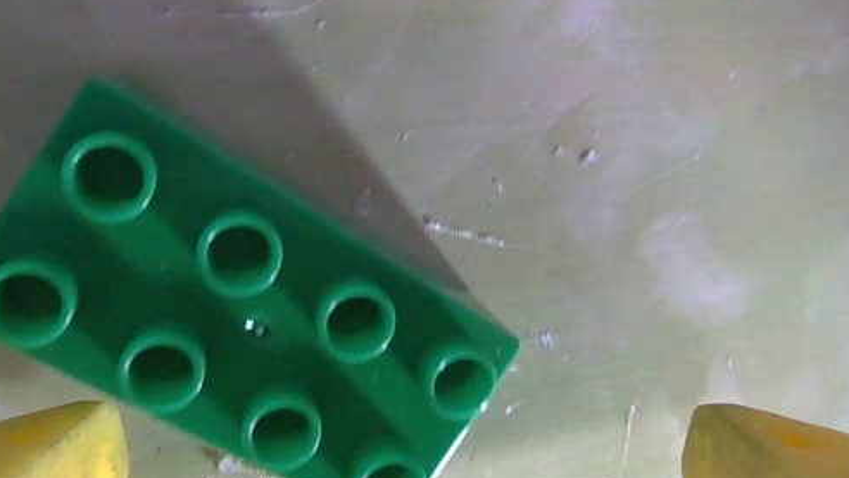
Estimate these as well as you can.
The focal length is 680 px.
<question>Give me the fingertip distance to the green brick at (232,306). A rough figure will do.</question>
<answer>3 centimetres.</answer>
